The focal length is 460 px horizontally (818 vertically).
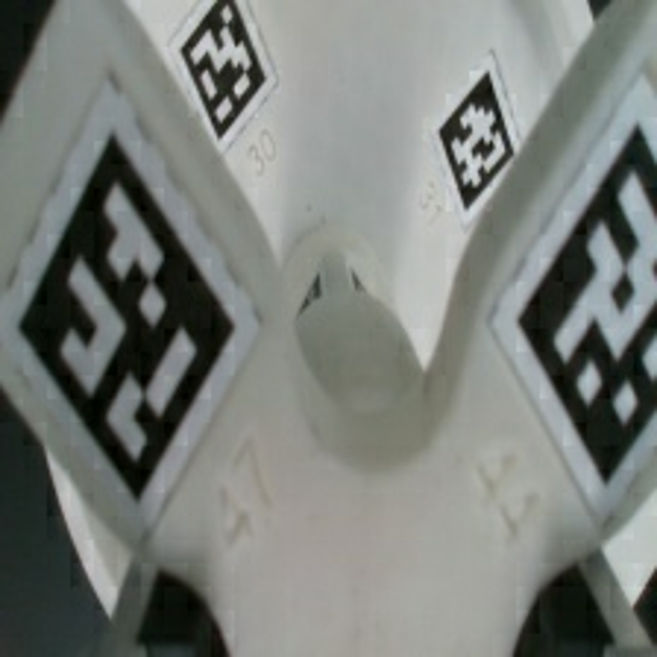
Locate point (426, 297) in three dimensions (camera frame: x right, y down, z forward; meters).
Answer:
(0.035, -0.005, 0.171)

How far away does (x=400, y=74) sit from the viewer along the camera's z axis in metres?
0.158

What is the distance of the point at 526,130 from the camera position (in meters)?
0.165

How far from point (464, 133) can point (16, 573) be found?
0.634ft

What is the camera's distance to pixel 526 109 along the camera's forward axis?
6.44 inches

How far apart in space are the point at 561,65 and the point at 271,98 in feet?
0.322

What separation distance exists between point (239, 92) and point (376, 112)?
47 mm

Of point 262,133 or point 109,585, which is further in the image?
point 109,585

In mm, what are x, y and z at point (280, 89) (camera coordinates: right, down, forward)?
(-18, -44, 155)

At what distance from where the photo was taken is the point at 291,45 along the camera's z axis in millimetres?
153

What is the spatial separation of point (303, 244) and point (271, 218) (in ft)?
0.041

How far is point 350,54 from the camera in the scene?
0.155 meters

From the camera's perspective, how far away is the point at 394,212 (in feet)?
0.543

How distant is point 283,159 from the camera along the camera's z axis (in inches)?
6.28

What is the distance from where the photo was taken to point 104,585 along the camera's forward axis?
0.584 feet

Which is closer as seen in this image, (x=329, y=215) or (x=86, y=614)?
(x=329, y=215)

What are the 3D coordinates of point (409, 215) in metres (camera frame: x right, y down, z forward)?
(0.027, -0.022, 0.166)

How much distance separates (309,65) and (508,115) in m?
0.070

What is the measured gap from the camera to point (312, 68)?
0.155 meters

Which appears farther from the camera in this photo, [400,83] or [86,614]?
[86,614]

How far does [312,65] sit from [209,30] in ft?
0.110
